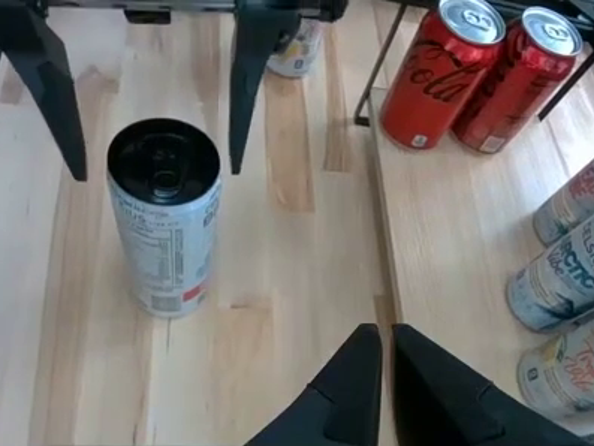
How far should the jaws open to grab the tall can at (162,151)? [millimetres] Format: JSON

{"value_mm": 50}

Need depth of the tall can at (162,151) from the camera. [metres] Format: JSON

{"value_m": 0.249}

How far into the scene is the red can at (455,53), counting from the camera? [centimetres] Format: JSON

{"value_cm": 35.5}

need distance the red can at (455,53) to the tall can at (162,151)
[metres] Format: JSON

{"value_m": 0.226}

